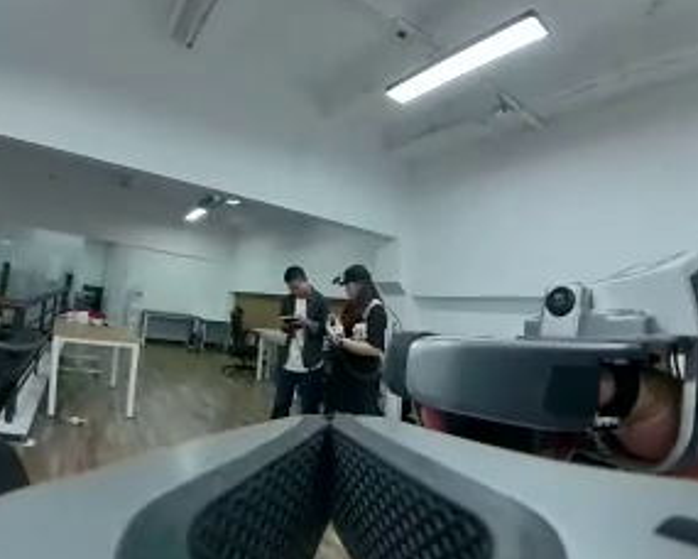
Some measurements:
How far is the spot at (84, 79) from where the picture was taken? approx. 220.0 centimetres
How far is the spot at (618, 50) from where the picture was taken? approx. 212.7 centimetres
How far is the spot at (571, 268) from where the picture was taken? approx. 280.2 centimetres
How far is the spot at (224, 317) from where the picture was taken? approx. 640.5 centimetres
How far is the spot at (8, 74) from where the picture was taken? approx. 183.7 centimetres
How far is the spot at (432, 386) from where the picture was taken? approx. 12.7 centimetres
